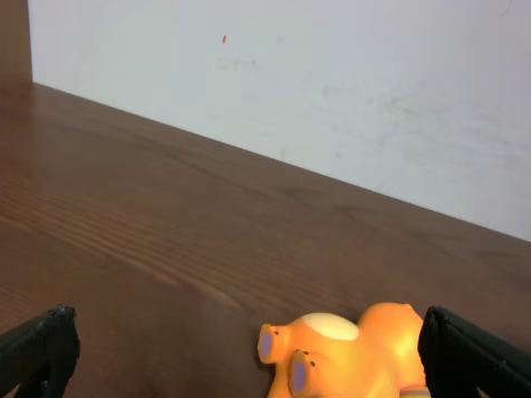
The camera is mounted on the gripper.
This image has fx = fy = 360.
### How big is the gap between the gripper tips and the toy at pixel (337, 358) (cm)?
14.7 centimetres

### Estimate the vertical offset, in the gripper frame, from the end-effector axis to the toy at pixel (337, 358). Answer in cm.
down by 10.9 centimetres

